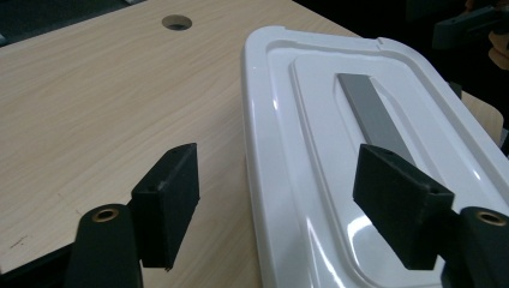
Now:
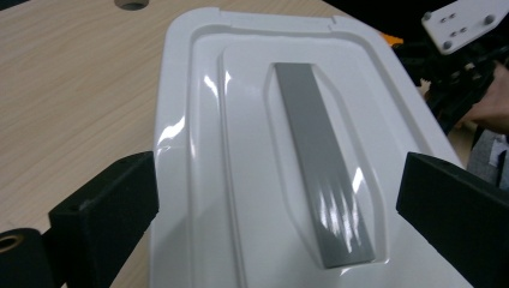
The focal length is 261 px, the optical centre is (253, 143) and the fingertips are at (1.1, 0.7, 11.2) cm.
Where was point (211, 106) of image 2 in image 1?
[290, 103]
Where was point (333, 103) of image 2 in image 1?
[391, 108]
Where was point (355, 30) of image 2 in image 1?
[400, 50]
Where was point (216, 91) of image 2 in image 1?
[292, 93]
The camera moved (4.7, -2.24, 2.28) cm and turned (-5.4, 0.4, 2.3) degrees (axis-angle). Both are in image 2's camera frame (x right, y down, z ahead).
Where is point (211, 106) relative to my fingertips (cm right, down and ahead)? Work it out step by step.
Match in image 1: (290, 103)
Lens distortion: small
Without the rotation = (290, 103) rotated by (5.4, -0.4, -2.3) degrees = (287, 76)
Parallax in x = 287 - 211 = 76 px
Pixels from centre = 287 - 253 = 34 px
Depth = (focal length × move right - pixels from centre × move ahead) / parallax = (261 × 4.7 - 34 × 2.28) / 76 = (1226.7 - 77.52) / 76 = 1149.18 / 76 = 15.1 cm
Right of the camera = (x - centre x) × depth / focal length = (211 - 253) × 15.1 / 261 = -2.4 cm
Down from the camera = (y - centre y) × depth / focal length = (106 - 143) × 15.1 / 261 = -2.1 cm
From the fingertips = (right, down, depth) - fingertips = (-2.4, -2.1, 15.1) - (1.1, 0.7, 11.2) = (-3.5, -2.8, 3.9) cm
Would closing now pinch that exact spot? no
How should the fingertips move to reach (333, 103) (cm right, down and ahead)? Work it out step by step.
Match in image 1: (391, 108)
Lens distortion: small
Without the rotation = (391, 108) rotated by (5.4, -0.4, -2.3) degrees = (389, 77)
Parallax in x = 389 - 333 = 56 px
Pixels from centre = 389 - 253 = 136 px
Depth = (focal length × move right - pixels from centre × move ahead) / parallax = (261 × 4.7 - 136 × 2.28) / 56 = (1226.7 - 310.08) / 56 = 916.62 / 56 = 16.4 cm
Right of the camera = (x - centre x) × depth / focal length = (333 - 253) × 16.4 / 261 = 5.0 cm
Down from the camera = (y - centre y) × depth / focal length = (103 - 143) × 16.4 / 261 = -2.5 cm
From the fingertips = (right, down, depth) - fingertips = (5.0, -2.5, 16.4) - (1.1, 0.7, 11.2) = (3.9, -3.2, 5.2) cm
Would closing now pinch that exact spot? no
